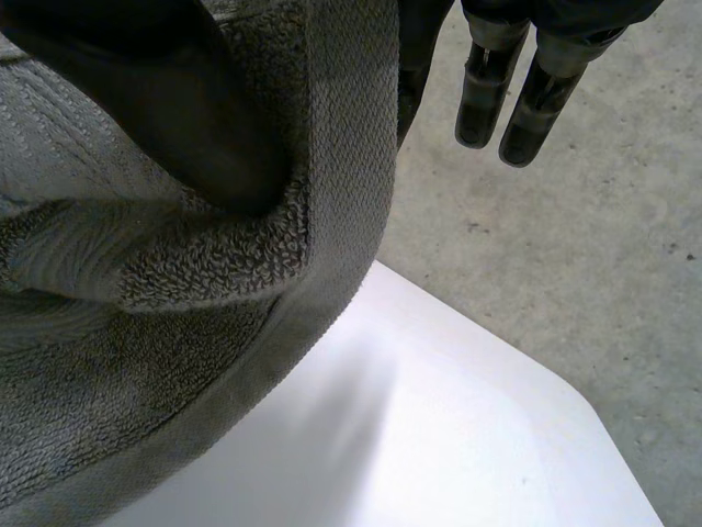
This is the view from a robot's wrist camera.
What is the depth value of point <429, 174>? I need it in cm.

55.4 centimetres

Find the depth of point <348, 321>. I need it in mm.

403 millimetres

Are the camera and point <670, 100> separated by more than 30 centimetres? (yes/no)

yes

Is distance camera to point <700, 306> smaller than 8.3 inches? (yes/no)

no

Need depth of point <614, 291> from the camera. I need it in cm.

53.4 centimetres

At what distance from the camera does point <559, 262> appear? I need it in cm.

54.1 centimetres

